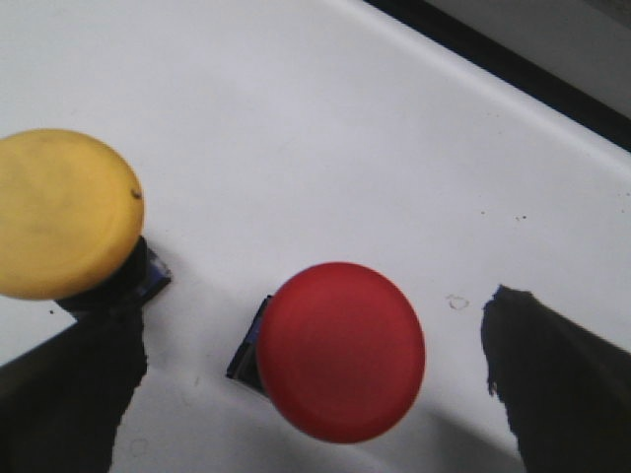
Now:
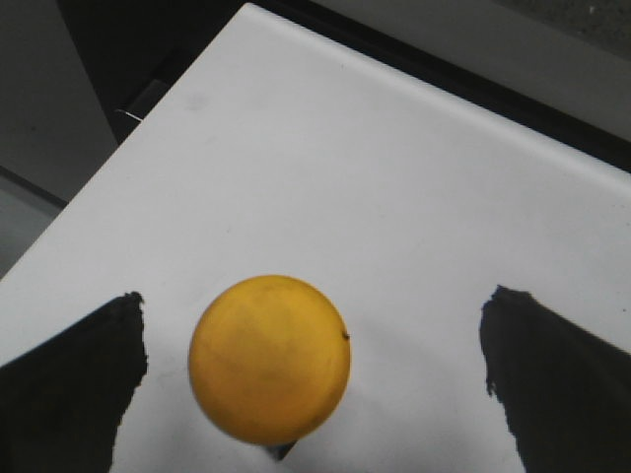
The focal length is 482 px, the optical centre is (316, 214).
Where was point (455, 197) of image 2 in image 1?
[334, 95]
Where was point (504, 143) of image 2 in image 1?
[392, 43]
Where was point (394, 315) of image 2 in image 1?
[256, 211]
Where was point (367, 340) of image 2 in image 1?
[223, 234]
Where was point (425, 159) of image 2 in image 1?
[307, 53]
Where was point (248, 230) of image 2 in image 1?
[99, 114]
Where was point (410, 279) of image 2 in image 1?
[277, 175]
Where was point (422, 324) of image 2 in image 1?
[284, 220]
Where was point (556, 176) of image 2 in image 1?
[440, 81]
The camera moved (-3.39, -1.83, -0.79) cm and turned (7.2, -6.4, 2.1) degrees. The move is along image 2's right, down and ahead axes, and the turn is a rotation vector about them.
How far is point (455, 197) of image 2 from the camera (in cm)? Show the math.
Same point in image 1: (334, 95)
Lens distortion: small
Without the rotation = (334, 95) rotated by (-7.2, 6.4, -2.1) degrees = (384, 155)
Shift in x = 384 - 455 = -71 px
Pixels from centre = 384 - 316 = 68 px
Depth = (focal length * move right - pixels from centre * move ahead) / shift = (482 * (-3.39) - 68 * (-0.79)) / (-71) = (-1633.98 - (-53.72)) / (-71) = -1580.26 / (-71) = 22.3 cm
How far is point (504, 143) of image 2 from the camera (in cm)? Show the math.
Same point in image 1: (392, 43)
Lens distortion: small
Without the rotation = (392, 43) rotated by (-7.2, 6.4, -2.1) degrees = (439, 102)
Shift in x = 439 - 504 = -65 px
Pixels from centre = 439 - 316 = 123 px
Depth = (focal length * move right - pixels from centre * move ahead) / shift = (482 * (-3.39) - 123 * (-0.79)) / (-65) = (-1633.98 - (-97.17)) / (-65) = -1536.81 / (-65) = 23.6 cm
